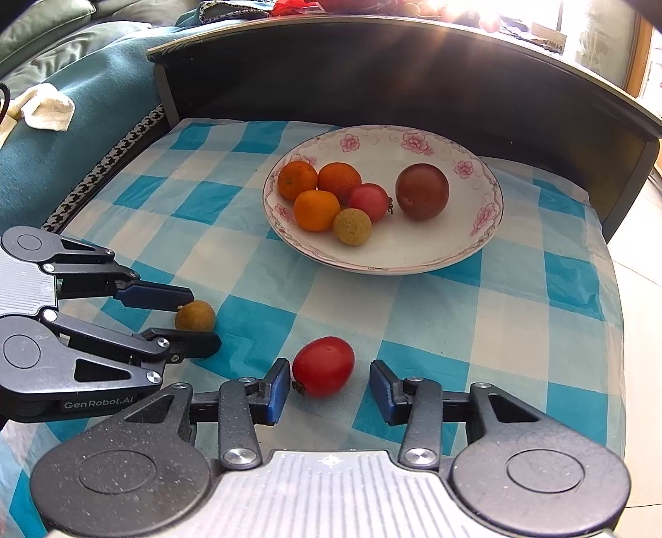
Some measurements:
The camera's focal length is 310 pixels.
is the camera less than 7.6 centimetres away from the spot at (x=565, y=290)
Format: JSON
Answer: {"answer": false}
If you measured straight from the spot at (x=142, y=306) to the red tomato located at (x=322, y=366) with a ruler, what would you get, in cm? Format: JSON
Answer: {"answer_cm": 11.8}
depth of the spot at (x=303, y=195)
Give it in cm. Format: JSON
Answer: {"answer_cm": 20.4}
